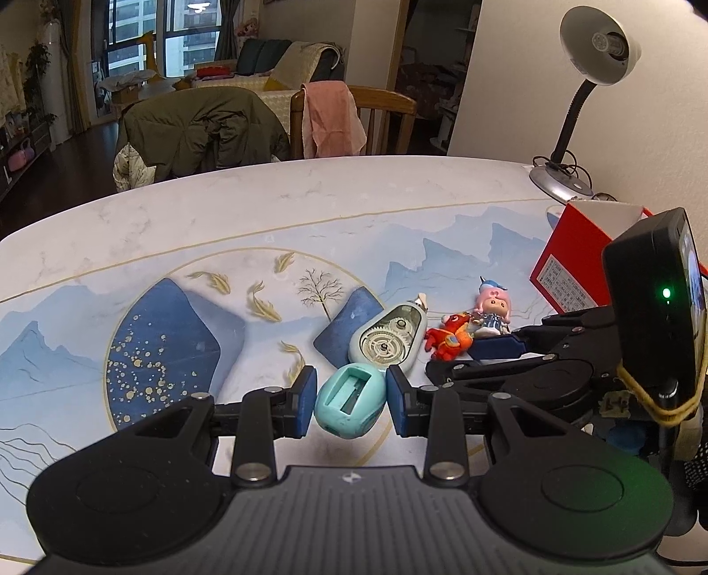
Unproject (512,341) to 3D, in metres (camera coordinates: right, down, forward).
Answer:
(0.116, 0.033, 0.216)

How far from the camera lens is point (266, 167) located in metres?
0.474

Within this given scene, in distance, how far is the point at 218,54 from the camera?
3285 mm

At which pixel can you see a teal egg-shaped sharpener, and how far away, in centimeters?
(350, 404), 13.6 centimeters

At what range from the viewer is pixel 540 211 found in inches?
19.65

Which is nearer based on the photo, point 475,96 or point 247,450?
point 247,450

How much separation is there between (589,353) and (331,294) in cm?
21.6

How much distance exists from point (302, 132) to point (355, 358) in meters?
0.915

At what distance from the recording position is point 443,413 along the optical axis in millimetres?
85

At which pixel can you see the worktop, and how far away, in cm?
(221, 213), 37.4 cm

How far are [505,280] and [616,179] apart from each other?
0.652 m

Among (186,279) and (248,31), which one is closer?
(186,279)

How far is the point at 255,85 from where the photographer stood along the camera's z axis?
6.509 ft

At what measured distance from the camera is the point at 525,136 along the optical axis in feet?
2.785

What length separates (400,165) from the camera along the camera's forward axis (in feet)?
1.752

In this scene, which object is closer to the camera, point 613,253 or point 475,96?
point 613,253

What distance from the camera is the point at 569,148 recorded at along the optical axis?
72.1 centimetres

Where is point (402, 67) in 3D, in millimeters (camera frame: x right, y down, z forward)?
(631, -2797, 3338)

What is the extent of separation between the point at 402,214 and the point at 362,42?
181.3cm
